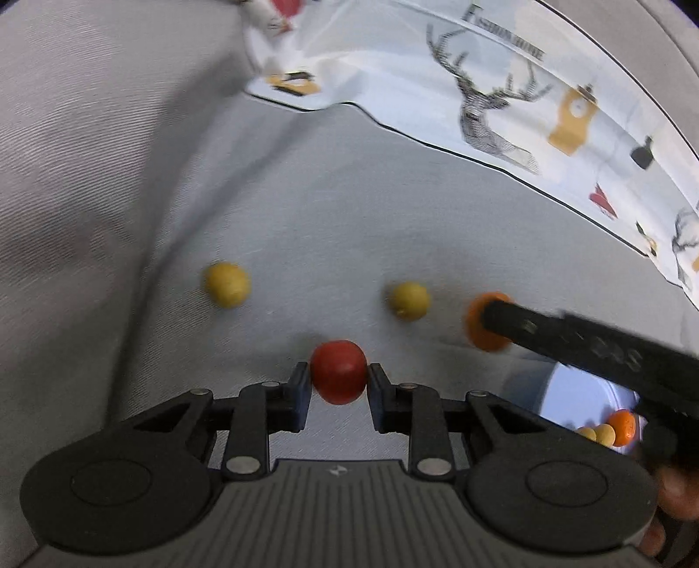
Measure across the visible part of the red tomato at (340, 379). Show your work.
Actual size ≈ 3.0 cm
Edges: (336, 341), (343, 404)
Size in the image = √((343 - 336)² + (404 - 341)²) = 63 px
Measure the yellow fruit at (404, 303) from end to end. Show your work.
Actual size ≈ 2.7 cm
Edges: (392, 310), (427, 292)
Size in the image = √((427 - 392)² + (310 - 292)²) = 39 px
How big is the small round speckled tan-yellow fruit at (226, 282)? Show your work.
Actual size ≈ 2.9 cm
Edges: (215, 263), (240, 304)
Size in the image = √((240 - 215)² + (304 - 263)²) = 48 px
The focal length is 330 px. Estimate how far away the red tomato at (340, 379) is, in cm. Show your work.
Depth = focal length × actual size / size in the image = 330 × 3.0 / 63 = 15.7 cm
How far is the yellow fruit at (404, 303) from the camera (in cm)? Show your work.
Depth = focal length × actual size / size in the image = 330 × 2.7 / 39 = 22.8 cm
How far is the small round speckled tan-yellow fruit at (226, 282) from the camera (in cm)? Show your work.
Depth = focal length × actual size / size in the image = 330 × 2.9 / 48 = 19.9 cm
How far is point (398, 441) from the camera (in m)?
0.191
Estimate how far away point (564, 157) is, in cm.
37.5
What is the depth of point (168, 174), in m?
0.174
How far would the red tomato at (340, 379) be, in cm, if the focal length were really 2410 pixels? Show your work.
Depth = focal length × actual size / size in the image = 2410 × 3.0 / 63 = 114.8 cm
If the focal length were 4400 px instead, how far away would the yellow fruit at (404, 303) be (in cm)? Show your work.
Depth = focal length × actual size / size in the image = 4400 × 2.7 / 39 = 304.6 cm
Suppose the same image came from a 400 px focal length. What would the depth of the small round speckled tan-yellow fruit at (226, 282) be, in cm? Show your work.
Depth = focal length × actual size / size in the image = 400 × 2.9 / 48 = 24.2 cm
